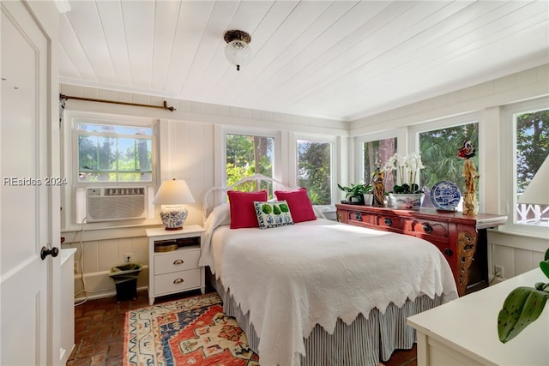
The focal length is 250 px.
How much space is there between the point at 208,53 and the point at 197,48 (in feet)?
0.34

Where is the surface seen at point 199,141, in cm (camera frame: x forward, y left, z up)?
(315, 94, 53)

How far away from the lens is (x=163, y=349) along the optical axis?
1814 mm

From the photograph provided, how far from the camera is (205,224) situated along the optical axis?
2.98 metres

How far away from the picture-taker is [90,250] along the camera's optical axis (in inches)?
105

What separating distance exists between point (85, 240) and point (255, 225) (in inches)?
70.2

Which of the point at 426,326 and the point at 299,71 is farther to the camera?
the point at 299,71

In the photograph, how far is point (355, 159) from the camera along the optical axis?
4227 millimetres

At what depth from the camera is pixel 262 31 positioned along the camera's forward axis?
171 cm

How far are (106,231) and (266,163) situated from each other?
212cm

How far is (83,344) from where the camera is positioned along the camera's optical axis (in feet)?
6.21

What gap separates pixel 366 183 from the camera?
13.2ft

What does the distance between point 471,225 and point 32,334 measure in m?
2.83

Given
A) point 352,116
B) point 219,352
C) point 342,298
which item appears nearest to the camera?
point 342,298

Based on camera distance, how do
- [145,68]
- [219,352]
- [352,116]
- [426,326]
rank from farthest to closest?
1. [352,116]
2. [145,68]
3. [219,352]
4. [426,326]

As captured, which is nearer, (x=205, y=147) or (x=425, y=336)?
(x=425, y=336)

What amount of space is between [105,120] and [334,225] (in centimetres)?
277

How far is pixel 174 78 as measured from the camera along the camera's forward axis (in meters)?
2.50

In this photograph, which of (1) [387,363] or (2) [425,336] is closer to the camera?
(2) [425,336]

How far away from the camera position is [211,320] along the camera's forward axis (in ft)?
7.22

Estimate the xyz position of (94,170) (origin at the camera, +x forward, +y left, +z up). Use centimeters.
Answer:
(274, 196, 14)

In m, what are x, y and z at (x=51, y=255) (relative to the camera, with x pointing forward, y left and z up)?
(1.27, 1.13, -0.37)

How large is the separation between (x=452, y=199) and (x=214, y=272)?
2485mm
